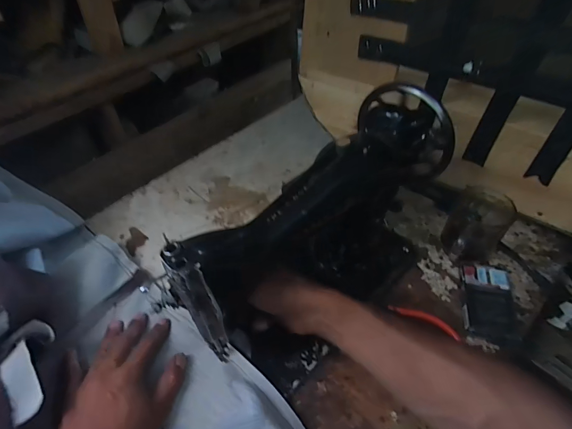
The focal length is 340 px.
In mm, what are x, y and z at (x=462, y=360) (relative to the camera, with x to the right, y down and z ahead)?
(152, 126, 295)

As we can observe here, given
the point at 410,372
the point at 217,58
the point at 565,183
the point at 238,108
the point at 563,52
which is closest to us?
the point at 410,372

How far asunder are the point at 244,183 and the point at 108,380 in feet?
1.168

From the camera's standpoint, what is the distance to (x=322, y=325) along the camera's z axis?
34.2 centimetres

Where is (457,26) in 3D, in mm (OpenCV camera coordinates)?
(211, -232, 421)

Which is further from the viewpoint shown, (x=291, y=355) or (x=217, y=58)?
(x=217, y=58)

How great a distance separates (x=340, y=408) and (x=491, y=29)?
0.460m

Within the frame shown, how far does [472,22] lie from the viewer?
16.07 inches

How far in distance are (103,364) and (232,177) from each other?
35.4 cm

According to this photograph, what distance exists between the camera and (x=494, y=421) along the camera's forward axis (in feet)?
0.920

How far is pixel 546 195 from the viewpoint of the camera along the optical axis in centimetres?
46.0

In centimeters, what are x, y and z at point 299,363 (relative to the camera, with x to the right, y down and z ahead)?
(1.6, 17.3, 39.6)

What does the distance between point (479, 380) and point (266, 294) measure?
0.201 metres

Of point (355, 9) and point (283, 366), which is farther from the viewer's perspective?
point (355, 9)

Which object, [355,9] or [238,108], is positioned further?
[238,108]

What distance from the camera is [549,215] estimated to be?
47.1cm

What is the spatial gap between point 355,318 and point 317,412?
0.118 metres

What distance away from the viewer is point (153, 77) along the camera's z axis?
2.023ft

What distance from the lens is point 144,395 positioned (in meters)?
0.342

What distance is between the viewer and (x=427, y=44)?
45.1 cm

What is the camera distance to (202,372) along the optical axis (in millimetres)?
386

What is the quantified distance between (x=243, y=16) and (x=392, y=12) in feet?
1.368

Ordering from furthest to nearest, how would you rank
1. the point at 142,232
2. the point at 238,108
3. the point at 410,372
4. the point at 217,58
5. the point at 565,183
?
the point at 238,108
the point at 217,58
the point at 142,232
the point at 565,183
the point at 410,372
